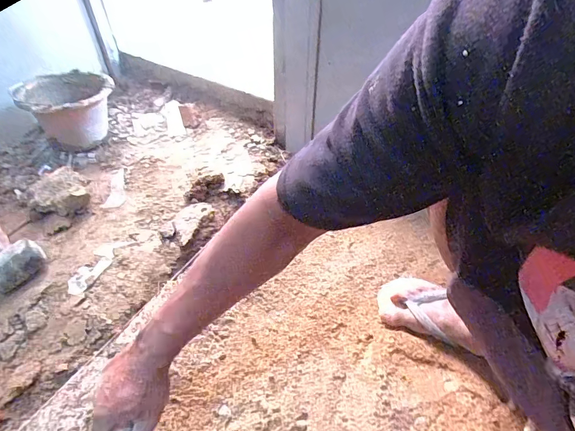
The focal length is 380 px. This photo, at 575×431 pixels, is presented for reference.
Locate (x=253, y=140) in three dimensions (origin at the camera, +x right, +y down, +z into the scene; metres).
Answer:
(-0.103, -0.226, 1.124)

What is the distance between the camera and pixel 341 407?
0.589m

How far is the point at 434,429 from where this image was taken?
1.881 feet

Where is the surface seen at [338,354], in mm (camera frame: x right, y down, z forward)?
(87, 237, 653)

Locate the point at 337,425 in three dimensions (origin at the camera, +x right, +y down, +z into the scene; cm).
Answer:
(7.3, 31.1, 57.0)

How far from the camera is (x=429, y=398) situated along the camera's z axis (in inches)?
23.72

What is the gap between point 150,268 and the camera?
2.652ft

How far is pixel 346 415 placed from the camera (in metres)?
0.580

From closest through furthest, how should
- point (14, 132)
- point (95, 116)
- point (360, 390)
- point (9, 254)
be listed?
point (360, 390), point (9, 254), point (95, 116), point (14, 132)

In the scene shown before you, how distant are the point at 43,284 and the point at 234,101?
2.374 ft

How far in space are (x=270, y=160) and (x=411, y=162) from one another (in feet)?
2.695

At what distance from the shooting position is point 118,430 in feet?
1.473

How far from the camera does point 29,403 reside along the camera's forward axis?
25.01 inches

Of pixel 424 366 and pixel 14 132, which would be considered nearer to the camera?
pixel 424 366

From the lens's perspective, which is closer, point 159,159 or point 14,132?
point 159,159

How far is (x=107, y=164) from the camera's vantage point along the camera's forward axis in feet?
3.534

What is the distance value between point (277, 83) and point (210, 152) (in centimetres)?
30.3

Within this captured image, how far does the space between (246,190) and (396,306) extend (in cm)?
45.1

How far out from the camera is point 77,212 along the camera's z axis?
911 millimetres

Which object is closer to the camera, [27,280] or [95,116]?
[27,280]

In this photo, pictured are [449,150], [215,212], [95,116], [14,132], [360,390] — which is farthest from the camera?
[14,132]

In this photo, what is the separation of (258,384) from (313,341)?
118mm

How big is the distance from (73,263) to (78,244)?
59mm
